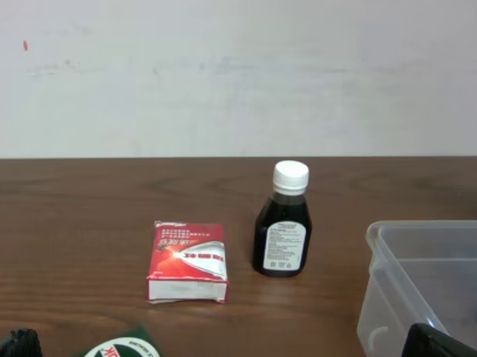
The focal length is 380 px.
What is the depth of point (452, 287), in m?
0.302
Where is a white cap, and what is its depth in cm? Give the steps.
Pixel: (290, 171)
Endpoints: (273, 177), (307, 177)
Span in pixels = 307 - 273 = 34 px
Real span ≈ 2.9 cm
Depth = focal length · real span / span in pixels = 380 · 2.9 / 34 = 32.4 cm
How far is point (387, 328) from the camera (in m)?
0.256
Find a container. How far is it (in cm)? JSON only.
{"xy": [451, 265], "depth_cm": 28.7}
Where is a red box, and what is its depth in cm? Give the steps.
Pixel: (189, 256)
Endpoints: (151, 262), (225, 262)
Span in pixels = 225 - 151 = 74 px
Real span ≈ 6.6 cm
Depth = focal length · real span / span in pixels = 380 · 6.6 / 74 = 33.9 cm
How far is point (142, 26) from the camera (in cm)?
50.8
